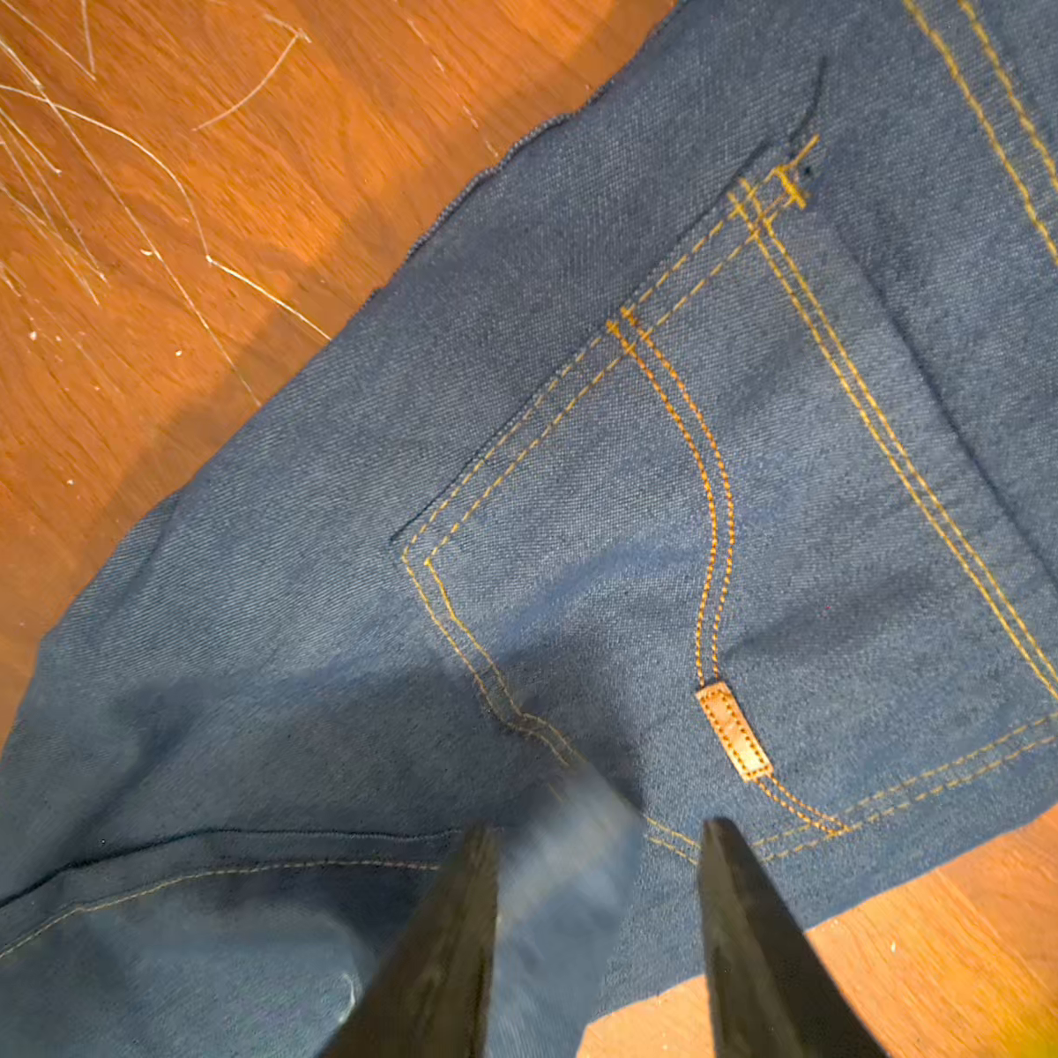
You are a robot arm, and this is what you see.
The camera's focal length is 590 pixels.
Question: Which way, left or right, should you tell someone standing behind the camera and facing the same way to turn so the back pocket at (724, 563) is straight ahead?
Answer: right

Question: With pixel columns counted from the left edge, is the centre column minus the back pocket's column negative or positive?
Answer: negative

